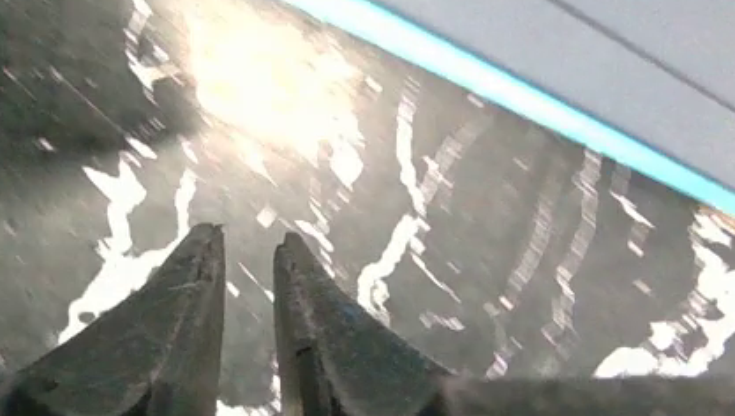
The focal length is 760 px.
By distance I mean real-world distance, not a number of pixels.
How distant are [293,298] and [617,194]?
165 mm

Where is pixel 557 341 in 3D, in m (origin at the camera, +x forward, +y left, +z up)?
(0.268, -0.062, -0.044)

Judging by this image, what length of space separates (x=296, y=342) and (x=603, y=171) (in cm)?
16.8

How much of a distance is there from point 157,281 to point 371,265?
4.36 inches

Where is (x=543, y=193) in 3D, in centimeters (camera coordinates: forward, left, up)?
(23.1, -5.0, 0.5)

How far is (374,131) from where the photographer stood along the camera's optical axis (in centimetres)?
19.4

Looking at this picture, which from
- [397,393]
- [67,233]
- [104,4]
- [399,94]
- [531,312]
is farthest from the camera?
[531,312]

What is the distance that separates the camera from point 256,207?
0.19 meters

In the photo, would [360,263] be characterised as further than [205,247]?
Yes

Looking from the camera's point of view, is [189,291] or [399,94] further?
[399,94]

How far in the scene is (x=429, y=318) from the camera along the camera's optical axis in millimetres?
235

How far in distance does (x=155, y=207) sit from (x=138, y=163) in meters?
0.01

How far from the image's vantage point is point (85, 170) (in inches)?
6.47

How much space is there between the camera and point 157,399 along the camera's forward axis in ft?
0.21

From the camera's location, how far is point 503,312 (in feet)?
0.82

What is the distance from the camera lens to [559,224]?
240 millimetres

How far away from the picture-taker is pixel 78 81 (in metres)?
0.15

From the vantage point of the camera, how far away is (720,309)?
0.982ft

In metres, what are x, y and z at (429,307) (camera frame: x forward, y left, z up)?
(0.234, -0.017, -0.029)

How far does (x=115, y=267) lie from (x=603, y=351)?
0.18 metres

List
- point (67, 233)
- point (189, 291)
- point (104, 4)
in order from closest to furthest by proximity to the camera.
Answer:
point (189, 291), point (104, 4), point (67, 233)

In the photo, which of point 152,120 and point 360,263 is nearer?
point 152,120

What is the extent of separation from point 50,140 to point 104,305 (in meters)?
0.05
